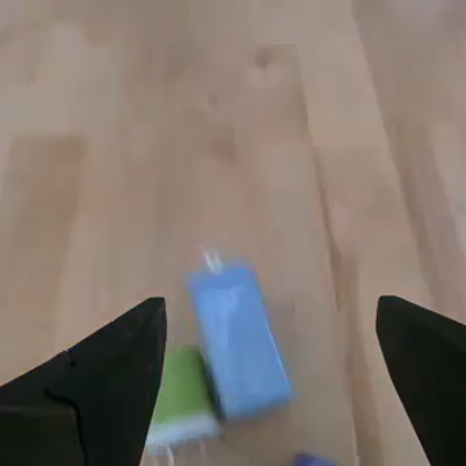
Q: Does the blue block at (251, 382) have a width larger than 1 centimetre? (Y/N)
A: Y.
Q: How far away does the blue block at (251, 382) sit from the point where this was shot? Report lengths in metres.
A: 0.15
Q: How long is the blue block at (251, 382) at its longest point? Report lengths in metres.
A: 0.06
